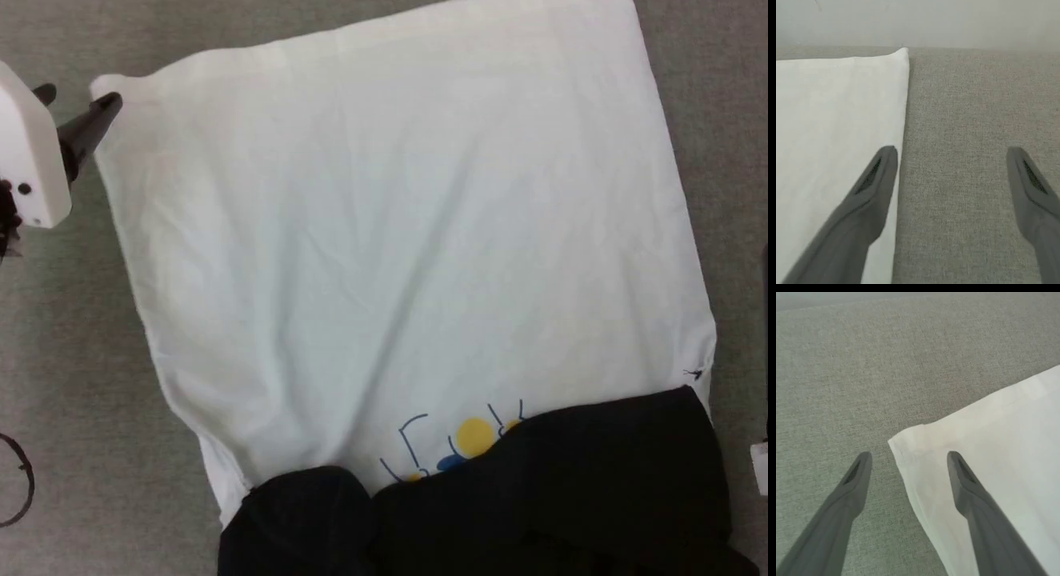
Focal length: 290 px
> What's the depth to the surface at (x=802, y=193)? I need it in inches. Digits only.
7.4
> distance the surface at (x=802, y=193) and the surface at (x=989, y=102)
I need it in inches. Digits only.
6.1
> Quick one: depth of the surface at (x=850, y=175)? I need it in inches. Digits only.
7.6
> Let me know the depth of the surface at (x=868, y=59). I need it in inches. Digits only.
12.0
